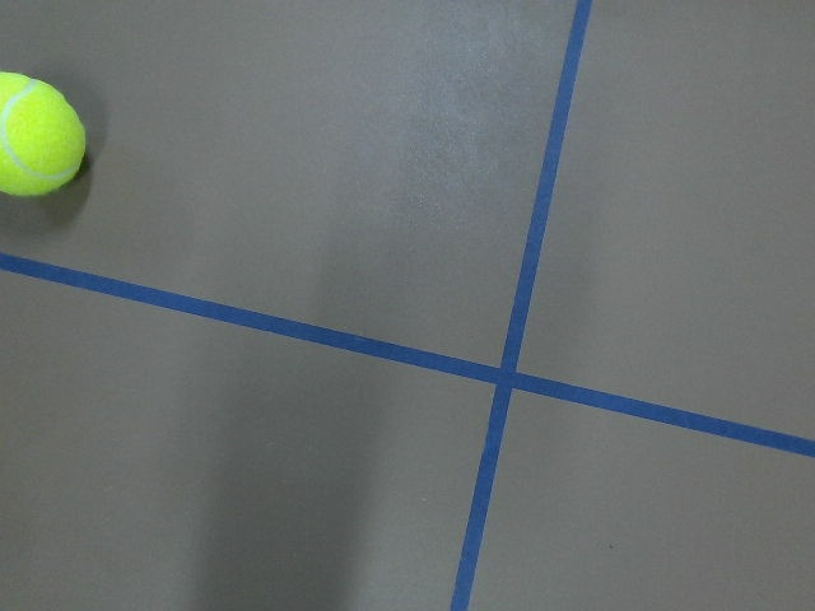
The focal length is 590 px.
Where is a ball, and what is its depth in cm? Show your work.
Position in the image: (37, 134)
Edge pixels: (43, 82), (43, 195)
Span in the image = 195 - 82 = 113 px
Actual span ~ 6.3 cm
Distance = focal length * actual span / span in the image = 590 * 6.3 / 113 = 32.9 cm
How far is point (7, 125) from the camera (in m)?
0.313
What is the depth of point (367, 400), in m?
0.361
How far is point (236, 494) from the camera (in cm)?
35.1
